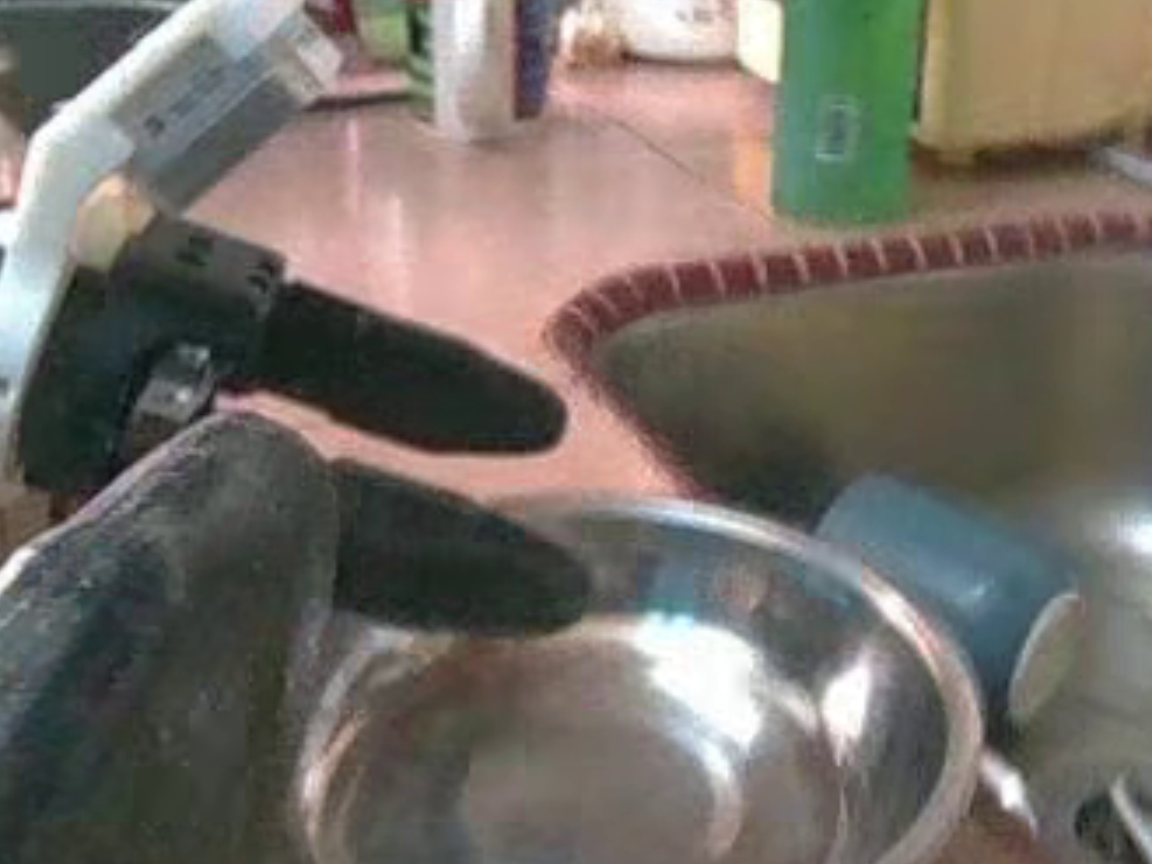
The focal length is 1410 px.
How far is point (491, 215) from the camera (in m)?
0.61
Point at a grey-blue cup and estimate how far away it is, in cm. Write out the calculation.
Location: (978, 571)
Opposite edges: (883, 477), (1062, 679)
Apparent size = sqrt((1062 - 883)**2 + (679 - 477)**2) = 270 px
True size ~ 10.1 cm
Depth = focal length * true size / apparent size = 1410 * 10.1 / 270 = 52.7 cm
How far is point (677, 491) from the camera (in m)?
0.39
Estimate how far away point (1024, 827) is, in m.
0.27
